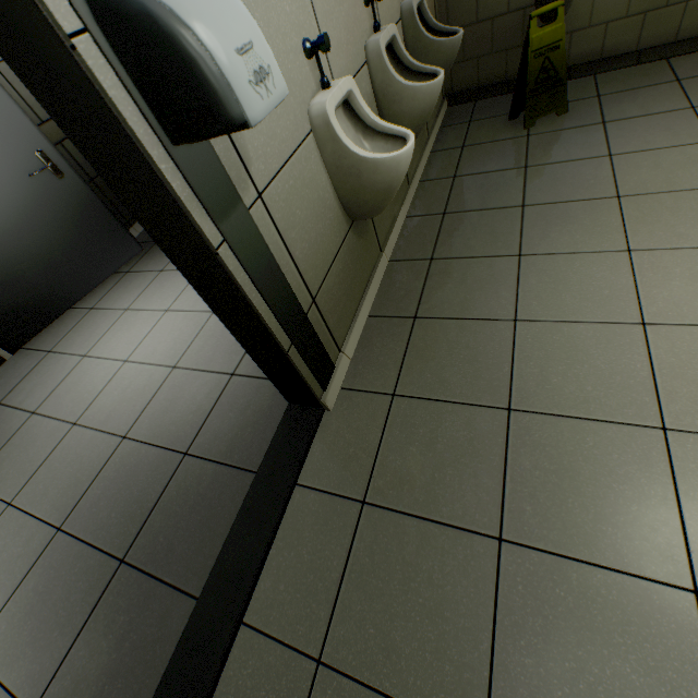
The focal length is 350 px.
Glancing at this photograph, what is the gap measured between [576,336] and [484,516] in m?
0.91

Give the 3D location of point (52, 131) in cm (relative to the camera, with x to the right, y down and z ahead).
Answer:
(-272, -200, 321)

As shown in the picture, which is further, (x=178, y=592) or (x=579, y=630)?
(x=178, y=592)

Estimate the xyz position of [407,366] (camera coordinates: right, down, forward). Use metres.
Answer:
(0.29, 0.09, 1.74)

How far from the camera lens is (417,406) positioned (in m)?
1.59

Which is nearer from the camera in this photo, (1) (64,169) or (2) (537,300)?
(2) (537,300)

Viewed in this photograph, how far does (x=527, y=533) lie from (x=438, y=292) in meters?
1.25

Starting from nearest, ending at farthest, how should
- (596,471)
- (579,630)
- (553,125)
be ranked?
(579,630)
(596,471)
(553,125)

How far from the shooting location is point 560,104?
2795 mm

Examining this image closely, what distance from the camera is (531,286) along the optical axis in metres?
1.82

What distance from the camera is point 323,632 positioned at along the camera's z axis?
45.9 inches

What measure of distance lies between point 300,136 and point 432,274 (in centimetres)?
109

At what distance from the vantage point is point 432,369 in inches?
66.4

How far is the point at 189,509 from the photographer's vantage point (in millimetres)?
1602

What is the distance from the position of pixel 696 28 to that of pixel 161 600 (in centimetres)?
513

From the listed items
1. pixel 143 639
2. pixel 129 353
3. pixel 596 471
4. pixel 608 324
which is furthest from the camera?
pixel 129 353

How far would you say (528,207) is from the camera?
2.23 meters

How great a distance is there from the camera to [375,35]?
1.84m

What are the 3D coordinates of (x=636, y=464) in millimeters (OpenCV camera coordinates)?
(987, 395, 1198)

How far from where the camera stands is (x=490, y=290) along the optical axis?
1890mm

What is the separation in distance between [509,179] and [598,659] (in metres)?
2.61

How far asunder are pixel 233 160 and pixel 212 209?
0.19m

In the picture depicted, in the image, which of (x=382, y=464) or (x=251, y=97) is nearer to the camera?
(x=251, y=97)
